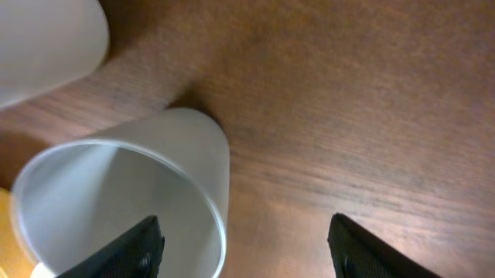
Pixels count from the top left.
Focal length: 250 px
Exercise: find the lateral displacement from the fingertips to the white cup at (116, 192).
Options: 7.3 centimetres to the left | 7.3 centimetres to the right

7.3 centimetres to the left

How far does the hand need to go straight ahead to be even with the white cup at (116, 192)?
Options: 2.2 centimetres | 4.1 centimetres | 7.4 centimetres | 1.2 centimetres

4.1 centimetres

